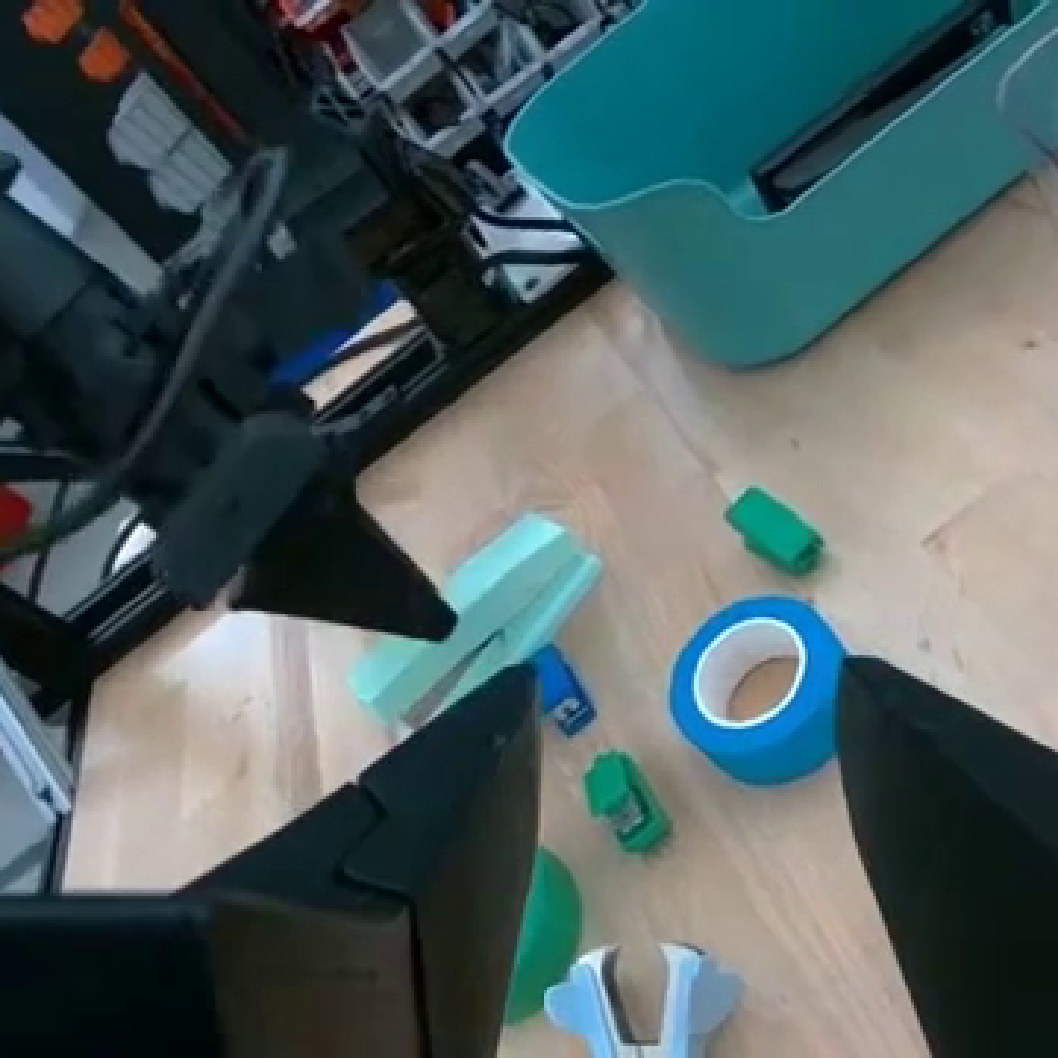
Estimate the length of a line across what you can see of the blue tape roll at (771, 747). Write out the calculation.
Actual size ≈ 6.5 cm
Edge pixels: (745, 779), (766, 598)
Size in the image = √((766 − 745)² + (779 − 598)²) = 182 px
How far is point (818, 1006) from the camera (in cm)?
27.6
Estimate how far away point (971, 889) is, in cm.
7.6
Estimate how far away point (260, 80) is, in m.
0.476
